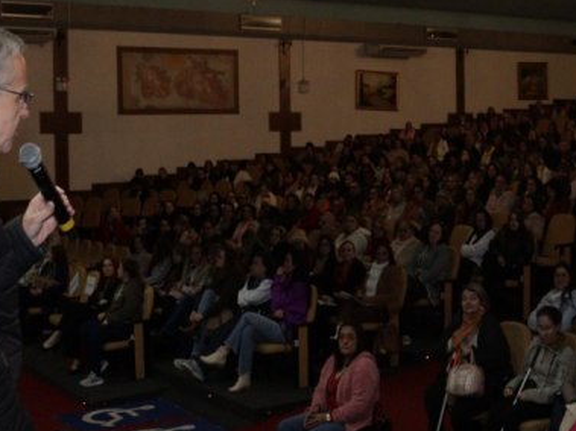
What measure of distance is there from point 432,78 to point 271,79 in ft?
11.9

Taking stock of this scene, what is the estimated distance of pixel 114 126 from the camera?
15.0 meters

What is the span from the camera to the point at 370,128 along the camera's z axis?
57.9 ft

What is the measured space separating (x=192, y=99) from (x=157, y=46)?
1117 millimetres

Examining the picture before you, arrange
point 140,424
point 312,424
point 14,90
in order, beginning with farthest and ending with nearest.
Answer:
point 140,424 → point 312,424 → point 14,90

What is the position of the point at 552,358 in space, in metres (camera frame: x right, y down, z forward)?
(1.48, 0.81, 5.03)

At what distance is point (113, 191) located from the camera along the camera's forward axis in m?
14.0

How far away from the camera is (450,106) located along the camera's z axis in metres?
18.4

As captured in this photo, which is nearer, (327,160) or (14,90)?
(14,90)

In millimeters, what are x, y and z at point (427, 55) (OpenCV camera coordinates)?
(2799, -3211, 17919)

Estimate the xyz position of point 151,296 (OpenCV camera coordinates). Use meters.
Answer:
(-1.14, 0.68, 7.63)

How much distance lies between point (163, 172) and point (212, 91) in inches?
86.1

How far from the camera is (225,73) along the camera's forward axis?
624 inches

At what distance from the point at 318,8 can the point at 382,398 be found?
419 inches

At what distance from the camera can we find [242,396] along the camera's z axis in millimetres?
6713

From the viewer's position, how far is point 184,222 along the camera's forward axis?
10.1 m

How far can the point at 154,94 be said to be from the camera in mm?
15337

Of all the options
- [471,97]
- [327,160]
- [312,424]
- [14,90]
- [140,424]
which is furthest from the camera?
[471,97]

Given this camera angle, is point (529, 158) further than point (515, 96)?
No

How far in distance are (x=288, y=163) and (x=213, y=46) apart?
7.91 ft

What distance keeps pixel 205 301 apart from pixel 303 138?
30.8ft

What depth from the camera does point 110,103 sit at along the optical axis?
14990 mm

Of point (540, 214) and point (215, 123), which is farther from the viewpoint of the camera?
point (215, 123)
